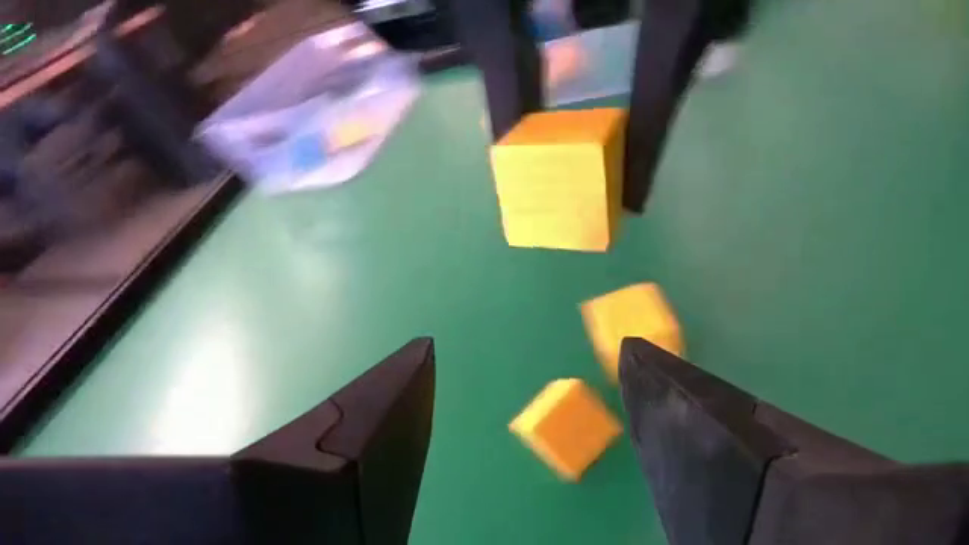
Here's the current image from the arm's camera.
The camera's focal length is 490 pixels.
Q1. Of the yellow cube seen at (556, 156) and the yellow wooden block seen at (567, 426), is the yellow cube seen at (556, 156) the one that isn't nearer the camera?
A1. No.

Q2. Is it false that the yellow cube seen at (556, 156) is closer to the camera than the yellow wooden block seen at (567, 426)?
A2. No.

